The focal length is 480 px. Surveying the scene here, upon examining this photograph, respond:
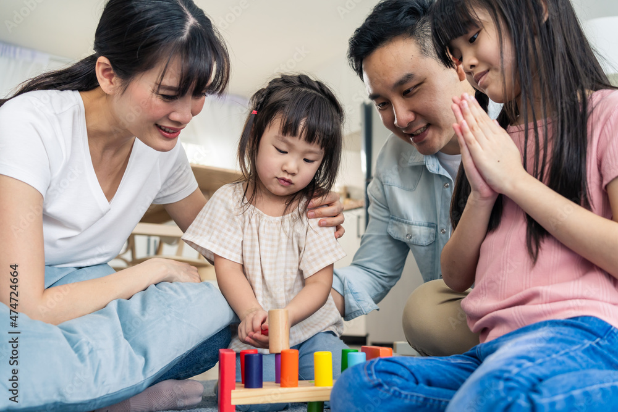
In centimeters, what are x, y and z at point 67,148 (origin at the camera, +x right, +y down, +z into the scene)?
(-48, -11, 95)

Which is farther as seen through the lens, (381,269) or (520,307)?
(381,269)

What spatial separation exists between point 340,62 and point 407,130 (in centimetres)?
310

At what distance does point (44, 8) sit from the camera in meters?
3.49

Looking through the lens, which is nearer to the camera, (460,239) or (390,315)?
(460,239)

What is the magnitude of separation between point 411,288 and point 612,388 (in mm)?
1774

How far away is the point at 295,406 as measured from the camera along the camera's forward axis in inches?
40.7

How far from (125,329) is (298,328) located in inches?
15.9

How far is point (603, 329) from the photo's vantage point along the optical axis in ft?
2.00

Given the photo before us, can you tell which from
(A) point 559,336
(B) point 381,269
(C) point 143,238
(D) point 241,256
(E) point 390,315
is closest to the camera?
(A) point 559,336

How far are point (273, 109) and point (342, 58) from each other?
3.19 metres

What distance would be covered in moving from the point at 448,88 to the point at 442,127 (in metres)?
0.09

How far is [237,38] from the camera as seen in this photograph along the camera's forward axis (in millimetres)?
3805

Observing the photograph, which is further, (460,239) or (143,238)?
(143,238)

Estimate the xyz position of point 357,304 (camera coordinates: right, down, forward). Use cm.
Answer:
(13, 26, 126)

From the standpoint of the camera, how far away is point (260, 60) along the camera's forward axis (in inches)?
165

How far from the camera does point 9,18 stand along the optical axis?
367cm

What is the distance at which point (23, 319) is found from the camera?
73 centimetres

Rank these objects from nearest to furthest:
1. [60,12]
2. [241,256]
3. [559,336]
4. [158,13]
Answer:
[559,336]
[158,13]
[241,256]
[60,12]

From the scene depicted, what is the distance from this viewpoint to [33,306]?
0.80m

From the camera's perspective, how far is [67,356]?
707mm

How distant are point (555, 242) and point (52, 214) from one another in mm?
896

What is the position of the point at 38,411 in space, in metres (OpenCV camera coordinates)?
(-0.39, 0.30, 0.70)
